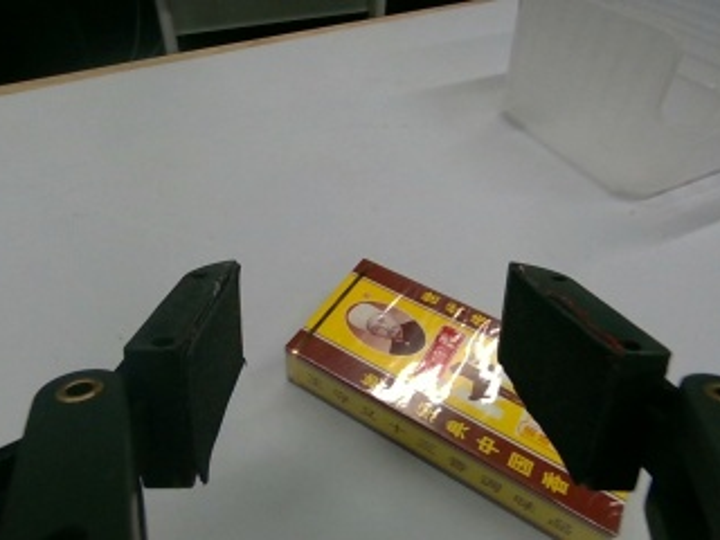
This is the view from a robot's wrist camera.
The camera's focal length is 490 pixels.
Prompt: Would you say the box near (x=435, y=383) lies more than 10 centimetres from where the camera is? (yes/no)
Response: yes

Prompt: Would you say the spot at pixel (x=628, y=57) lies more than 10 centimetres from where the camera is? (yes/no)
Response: yes

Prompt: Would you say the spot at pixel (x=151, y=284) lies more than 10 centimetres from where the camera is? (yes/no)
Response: yes

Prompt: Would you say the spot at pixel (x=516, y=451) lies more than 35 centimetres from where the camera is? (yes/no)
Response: no

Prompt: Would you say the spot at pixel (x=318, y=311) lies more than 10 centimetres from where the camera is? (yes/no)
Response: yes

